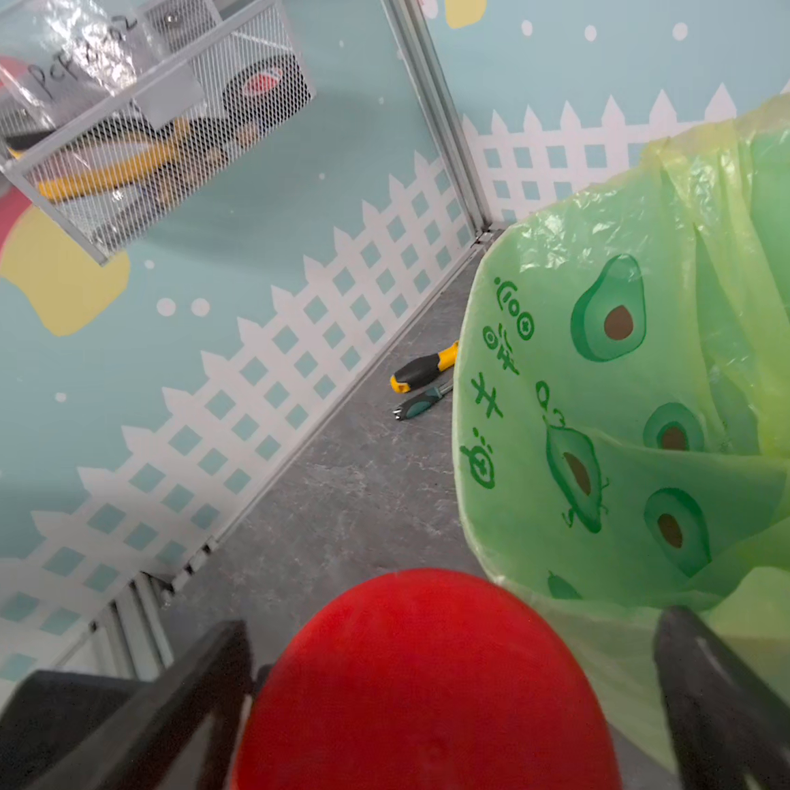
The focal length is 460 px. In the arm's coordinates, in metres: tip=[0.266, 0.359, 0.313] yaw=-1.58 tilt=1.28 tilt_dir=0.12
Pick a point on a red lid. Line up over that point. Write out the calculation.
Red lid: pixel (421, 709)
Spot straight below the gripper: (445, 656)
Error right in the image ≈ -0.001 m
Error up in the image ≈ -0.011 m
Image right, in the arm's axes = (cos(yaw), sin(yaw)) = (cos(-1.58), sin(-1.58)) = (-0.009, -1.000)
Image up, in the arm's axes = (-sin(yaw), cos(yaw)) = (1.000, -0.009)
Move = error right * image right + error up * image up = -0.001 * (-0.009, -1.000) + (-0.011) * (1.000, -0.009) = (-0.011, 0.001) m
New position = tip + move = (0.266, 0.359) + (-0.011, 0.001) = (0.255, 0.360) m
Length of the move = sqrt((-0.011)^2 + 0.001^2) = 0.011 m
Already lined up (within 0.02 m)? 0.011 < 0.02, so yes
